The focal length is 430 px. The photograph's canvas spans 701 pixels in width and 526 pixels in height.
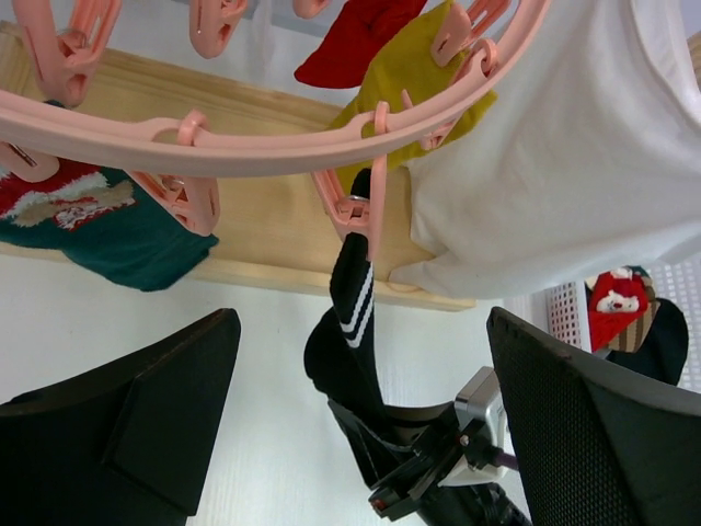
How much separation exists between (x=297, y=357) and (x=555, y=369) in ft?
1.43

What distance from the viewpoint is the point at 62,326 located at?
43.9 centimetres

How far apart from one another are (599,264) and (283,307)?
0.34m

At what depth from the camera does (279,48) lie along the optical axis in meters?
0.60

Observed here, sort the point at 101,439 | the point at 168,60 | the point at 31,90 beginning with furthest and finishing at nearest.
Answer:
the point at 168,60
the point at 31,90
the point at 101,439

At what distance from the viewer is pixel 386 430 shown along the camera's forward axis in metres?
0.32

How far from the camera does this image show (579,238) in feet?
1.13

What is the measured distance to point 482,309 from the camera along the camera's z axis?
0.60m

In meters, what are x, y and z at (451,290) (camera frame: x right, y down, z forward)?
(0.107, 0.031, 0.480)

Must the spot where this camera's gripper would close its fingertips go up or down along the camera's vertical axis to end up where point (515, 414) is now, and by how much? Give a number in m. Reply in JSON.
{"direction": "down", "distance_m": 0.024}

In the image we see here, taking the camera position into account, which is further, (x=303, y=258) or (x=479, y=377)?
(x=303, y=258)

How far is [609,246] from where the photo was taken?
1.038ft

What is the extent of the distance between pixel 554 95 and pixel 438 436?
279 millimetres

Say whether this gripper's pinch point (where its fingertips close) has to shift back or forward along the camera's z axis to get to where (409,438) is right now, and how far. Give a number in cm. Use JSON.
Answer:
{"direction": "forward", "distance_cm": 14.8}

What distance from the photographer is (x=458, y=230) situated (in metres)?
0.51

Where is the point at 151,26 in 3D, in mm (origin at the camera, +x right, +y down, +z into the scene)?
(-267, -309, 553)

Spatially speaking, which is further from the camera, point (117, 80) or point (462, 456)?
point (117, 80)

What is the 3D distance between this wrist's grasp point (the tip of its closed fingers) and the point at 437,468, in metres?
0.18

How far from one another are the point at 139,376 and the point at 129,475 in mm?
19

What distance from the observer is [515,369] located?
0.12 meters

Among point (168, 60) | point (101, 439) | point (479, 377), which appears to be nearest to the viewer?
point (101, 439)

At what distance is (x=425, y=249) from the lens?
0.58 metres

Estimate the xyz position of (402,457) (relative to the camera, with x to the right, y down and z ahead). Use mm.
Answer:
(33, 136, 299)

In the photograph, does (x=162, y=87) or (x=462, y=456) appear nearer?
(x=462, y=456)

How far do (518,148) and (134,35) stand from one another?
1.623 feet

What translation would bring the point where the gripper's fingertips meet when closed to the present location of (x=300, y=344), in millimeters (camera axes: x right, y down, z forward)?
(-67, 78, 362)
